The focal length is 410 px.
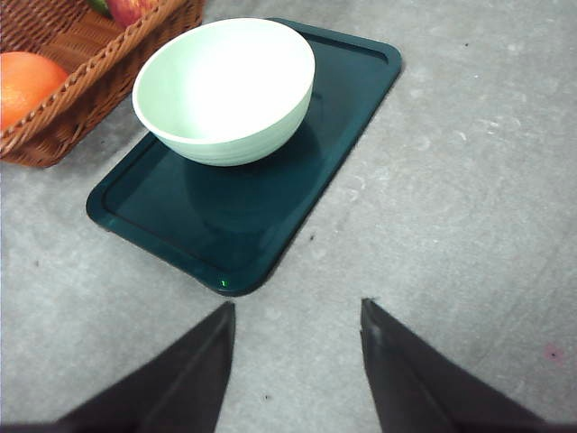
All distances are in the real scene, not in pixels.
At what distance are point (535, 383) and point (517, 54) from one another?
275mm

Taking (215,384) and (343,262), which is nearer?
(215,384)

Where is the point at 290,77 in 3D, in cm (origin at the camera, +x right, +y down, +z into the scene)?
(-0.4, -10.8, 31.9)

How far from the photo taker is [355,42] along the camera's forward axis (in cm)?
38.1

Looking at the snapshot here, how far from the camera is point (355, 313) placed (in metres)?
0.255

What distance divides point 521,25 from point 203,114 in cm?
30.1

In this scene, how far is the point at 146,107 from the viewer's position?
0.296 metres

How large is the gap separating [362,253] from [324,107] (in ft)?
0.457

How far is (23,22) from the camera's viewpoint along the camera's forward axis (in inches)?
16.27

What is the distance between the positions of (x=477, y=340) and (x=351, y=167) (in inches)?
5.83

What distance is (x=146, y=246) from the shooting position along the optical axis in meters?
0.291

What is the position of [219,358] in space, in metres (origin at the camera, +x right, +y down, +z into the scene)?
(-0.019, 0.036, 0.103)

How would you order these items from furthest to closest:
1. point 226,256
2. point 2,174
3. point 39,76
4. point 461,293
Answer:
point 2,174
point 39,76
point 226,256
point 461,293

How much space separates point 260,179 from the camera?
31.5 centimetres

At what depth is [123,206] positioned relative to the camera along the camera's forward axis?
31.7 cm

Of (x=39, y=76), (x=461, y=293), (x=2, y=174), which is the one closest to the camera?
(x=461, y=293)

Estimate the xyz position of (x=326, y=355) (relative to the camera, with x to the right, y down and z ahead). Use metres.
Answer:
(0.018, 0.084, 0.244)

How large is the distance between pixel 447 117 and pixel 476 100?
0.030 meters

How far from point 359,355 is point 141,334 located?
0.139 metres

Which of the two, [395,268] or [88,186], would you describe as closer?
[395,268]

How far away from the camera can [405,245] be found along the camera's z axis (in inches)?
10.85

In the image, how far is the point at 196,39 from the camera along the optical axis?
0.329m

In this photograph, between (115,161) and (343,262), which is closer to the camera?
(343,262)
